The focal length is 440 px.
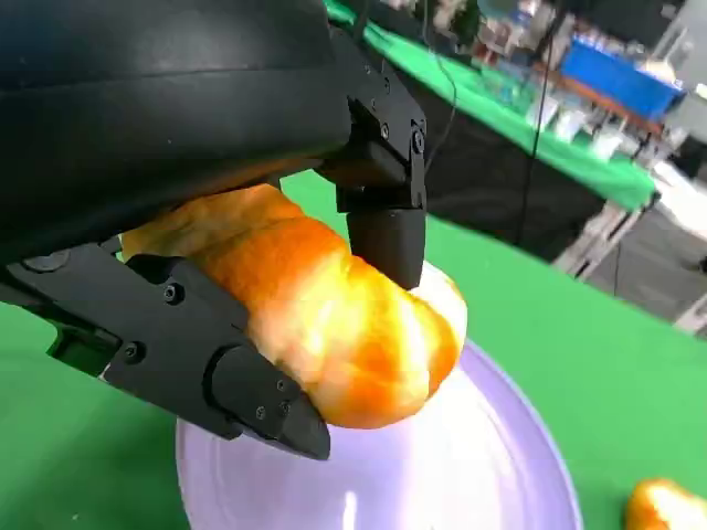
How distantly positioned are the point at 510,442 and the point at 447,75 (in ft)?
2.74

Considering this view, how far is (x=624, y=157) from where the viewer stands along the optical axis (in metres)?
0.99

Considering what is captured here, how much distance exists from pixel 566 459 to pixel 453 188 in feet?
2.42

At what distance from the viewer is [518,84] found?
1269mm

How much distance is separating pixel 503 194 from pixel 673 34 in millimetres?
1046

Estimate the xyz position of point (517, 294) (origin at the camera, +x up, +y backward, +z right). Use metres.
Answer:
(-0.027, -0.432, 0.157)

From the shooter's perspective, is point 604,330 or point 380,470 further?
point 604,330

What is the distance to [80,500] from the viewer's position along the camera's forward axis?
0.514 feet

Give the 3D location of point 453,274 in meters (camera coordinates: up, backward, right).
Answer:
(-0.007, -0.413, 0.089)

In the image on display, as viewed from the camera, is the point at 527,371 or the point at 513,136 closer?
the point at 527,371

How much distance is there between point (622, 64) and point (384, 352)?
107.6 cm

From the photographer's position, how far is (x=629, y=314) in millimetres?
507

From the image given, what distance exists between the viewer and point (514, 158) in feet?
2.96

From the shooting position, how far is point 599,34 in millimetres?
2189

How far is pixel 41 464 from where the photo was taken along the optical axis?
0.16 meters

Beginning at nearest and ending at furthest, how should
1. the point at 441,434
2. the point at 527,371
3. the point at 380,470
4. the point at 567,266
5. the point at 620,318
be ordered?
1. the point at 380,470
2. the point at 441,434
3. the point at 527,371
4. the point at 620,318
5. the point at 567,266

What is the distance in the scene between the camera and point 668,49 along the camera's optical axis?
135.9 cm
